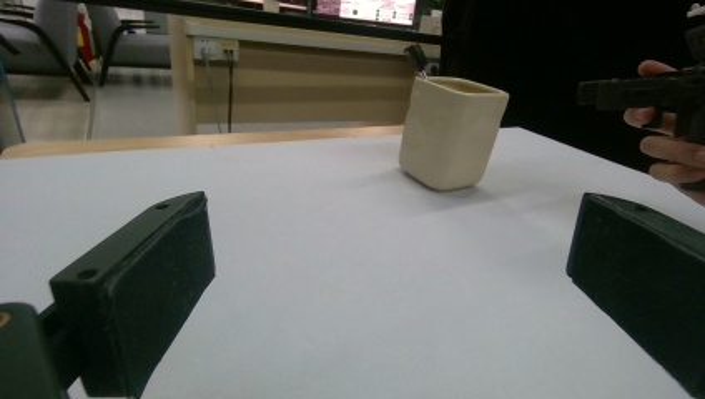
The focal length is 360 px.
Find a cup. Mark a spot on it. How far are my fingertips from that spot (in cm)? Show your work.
Where the fingertips would meet: pixel (383, 223), depth ≈ 11.4 cm
Cup: pixel (451, 132), depth ≈ 35.7 cm
Forward = object depth - fingertip depth = 35.7 - 11.4 = 24.3 cm
Right of the fingertips ≈ 8.8 cm
Down from the fingertips ≈ -7.4 cm
Distance = sqrt(forward^2 + right^2 + down^2) = sqrt(24.3^2 + 8.8^2 + (-7.4)^2) = 26.9 cm
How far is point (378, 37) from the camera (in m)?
1.370
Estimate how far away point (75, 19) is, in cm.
281.7
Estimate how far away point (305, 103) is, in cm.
174.1
